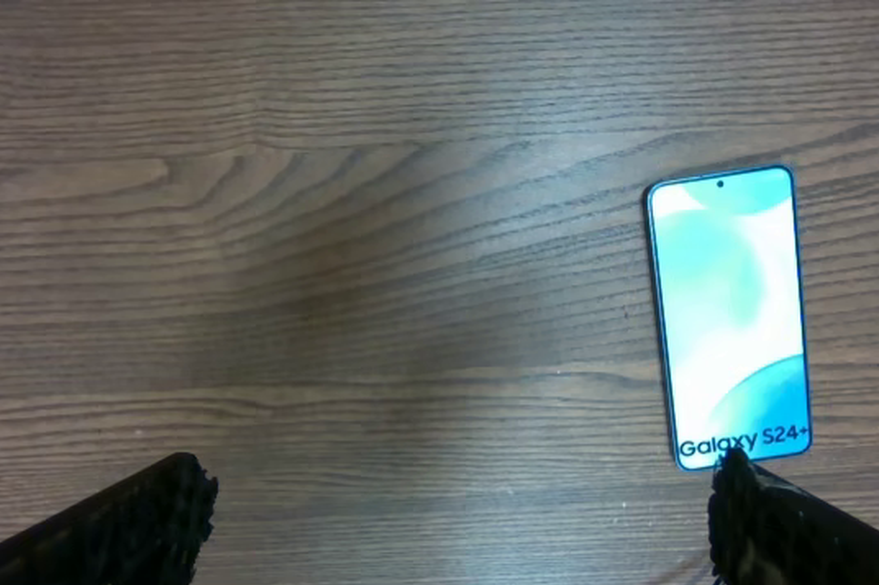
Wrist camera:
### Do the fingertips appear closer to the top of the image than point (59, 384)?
no

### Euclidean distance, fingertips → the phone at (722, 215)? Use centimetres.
23.3 cm

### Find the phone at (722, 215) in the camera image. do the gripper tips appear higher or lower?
lower

